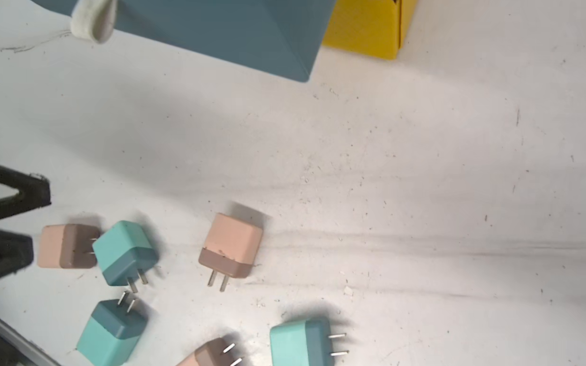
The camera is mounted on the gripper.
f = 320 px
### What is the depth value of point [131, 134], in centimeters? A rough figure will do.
38 cm

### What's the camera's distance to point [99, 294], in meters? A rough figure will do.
0.35 m

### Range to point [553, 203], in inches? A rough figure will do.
9 in

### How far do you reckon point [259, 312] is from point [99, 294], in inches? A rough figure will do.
7 in

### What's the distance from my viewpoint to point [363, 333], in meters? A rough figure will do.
0.25 m

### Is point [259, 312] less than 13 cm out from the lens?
no

